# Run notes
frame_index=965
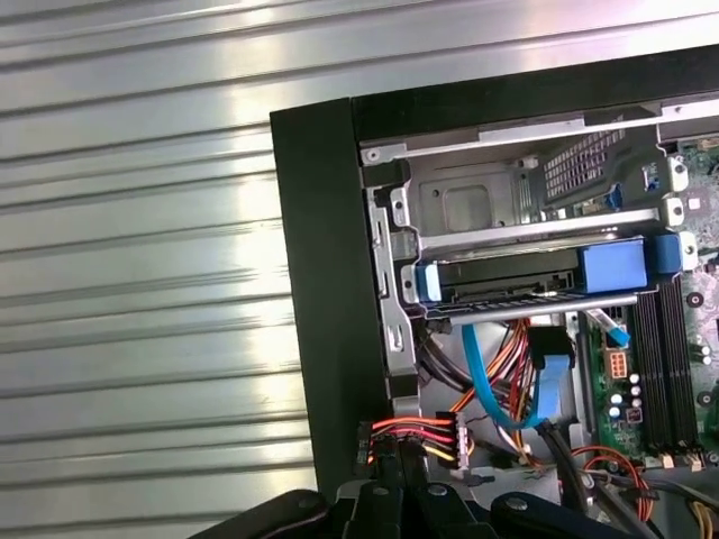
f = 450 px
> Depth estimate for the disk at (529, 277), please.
20.6 centimetres, roughly.
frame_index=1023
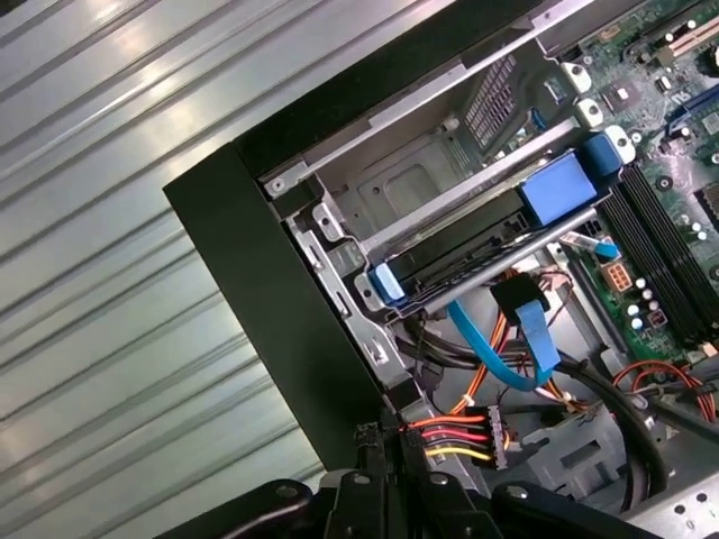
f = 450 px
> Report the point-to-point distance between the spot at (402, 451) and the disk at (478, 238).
About 10.0 centimetres.
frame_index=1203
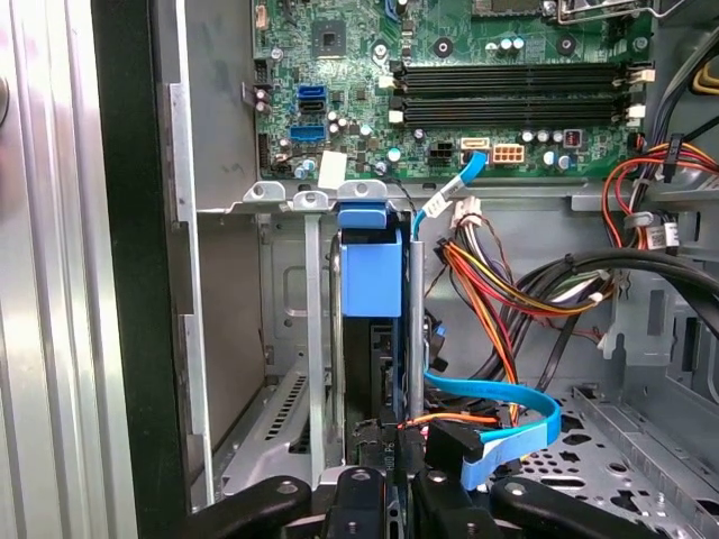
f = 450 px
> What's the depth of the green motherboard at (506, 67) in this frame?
The depth is 27.6 centimetres.
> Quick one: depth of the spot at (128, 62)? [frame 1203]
13.9 centimetres, roughly.
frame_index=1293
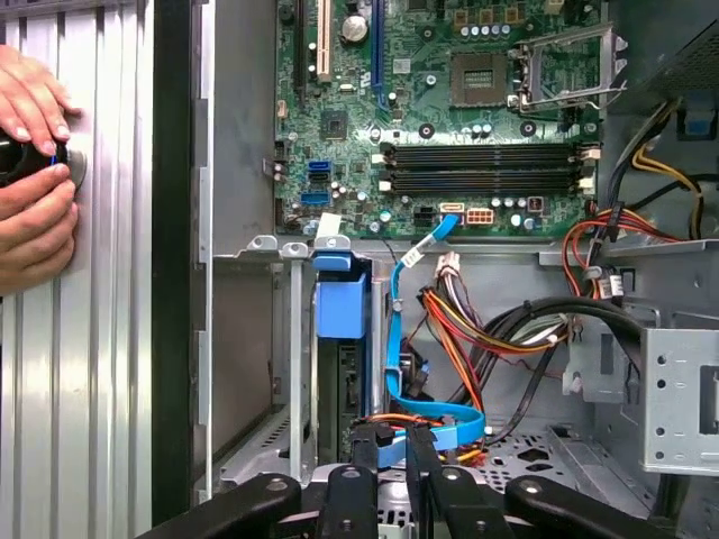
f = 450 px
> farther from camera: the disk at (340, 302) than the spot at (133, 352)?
No.
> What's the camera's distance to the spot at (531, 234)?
33.8 centimetres from the camera.
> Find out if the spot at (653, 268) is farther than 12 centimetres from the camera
Yes.
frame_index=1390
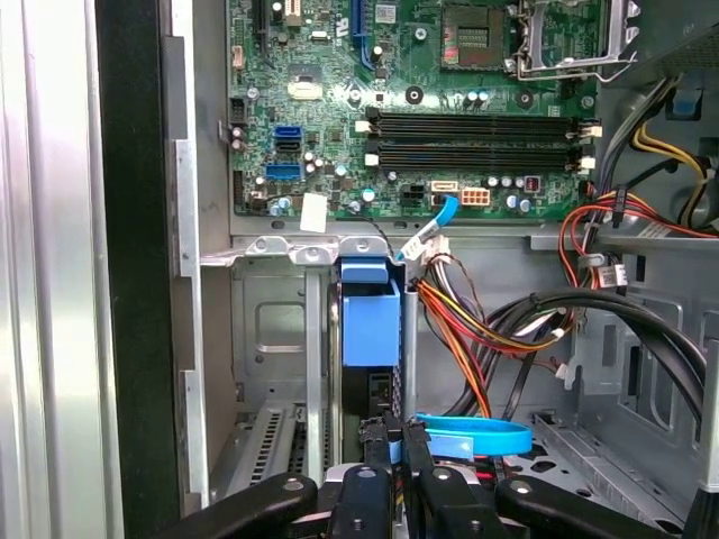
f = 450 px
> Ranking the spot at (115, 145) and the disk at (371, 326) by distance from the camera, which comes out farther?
The disk at (371, 326).
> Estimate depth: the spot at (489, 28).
I'd estimate 29.6 centimetres.
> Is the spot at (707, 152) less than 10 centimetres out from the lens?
No.
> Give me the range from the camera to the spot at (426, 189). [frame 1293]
I'd estimate 34.2 centimetres.
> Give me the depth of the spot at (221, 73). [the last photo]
It's 27.9 centimetres away.
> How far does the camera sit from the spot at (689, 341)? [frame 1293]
It's 18.4 centimetres away.
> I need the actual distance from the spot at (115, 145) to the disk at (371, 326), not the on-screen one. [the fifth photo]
Around 10.4 centimetres.
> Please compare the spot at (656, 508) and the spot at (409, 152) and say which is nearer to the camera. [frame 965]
The spot at (409, 152) is closer to the camera.
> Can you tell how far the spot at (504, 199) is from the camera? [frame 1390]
Looks like 30.8 centimetres.
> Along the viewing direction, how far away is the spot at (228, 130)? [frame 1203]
The spot at (228, 130) sits about 25.3 centimetres away.
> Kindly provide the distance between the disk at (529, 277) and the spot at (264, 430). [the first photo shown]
roughly 26.6 centimetres
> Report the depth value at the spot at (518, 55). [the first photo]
35.5 centimetres, roughly.
